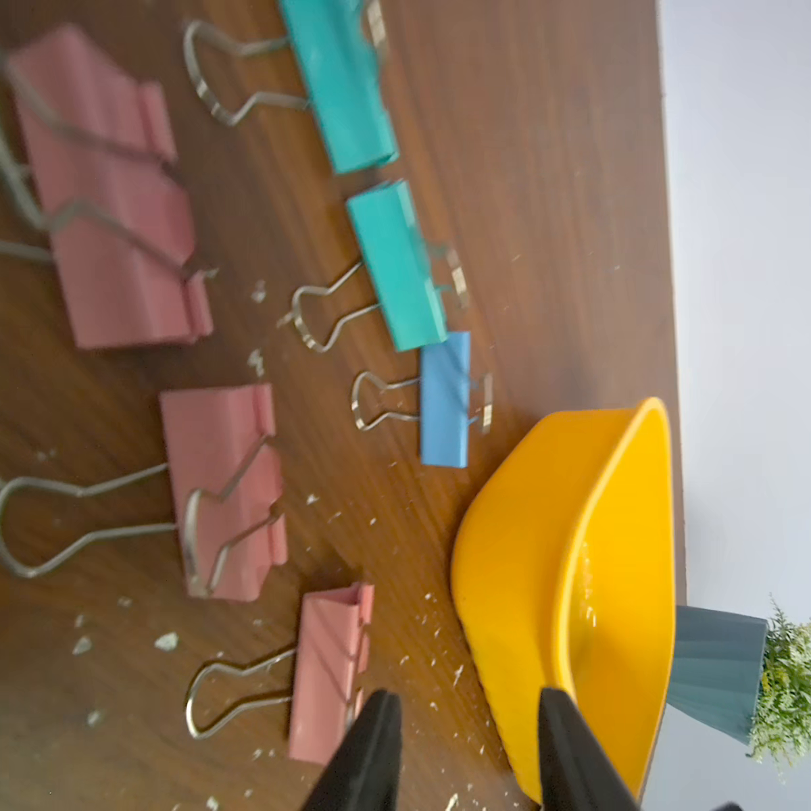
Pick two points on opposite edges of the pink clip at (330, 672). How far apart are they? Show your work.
Real span: about 2.1 cm
Opposite edges: (295, 670), (356, 675)
Span in the image = sqrt((356 - 295)^2 + (675 - 670)^2) = 61 px
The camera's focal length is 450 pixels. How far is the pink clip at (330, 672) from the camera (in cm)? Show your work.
Depth = focal length * real span / span in the image = 450 * 2.1 / 61 = 15.5 cm
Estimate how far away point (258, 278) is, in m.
0.14
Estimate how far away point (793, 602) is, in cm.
71.9
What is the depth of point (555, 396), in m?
0.31
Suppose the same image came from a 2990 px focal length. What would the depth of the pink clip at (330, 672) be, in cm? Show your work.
Depth = focal length * real span / span in the image = 2990 * 2.1 / 61 = 102.9 cm
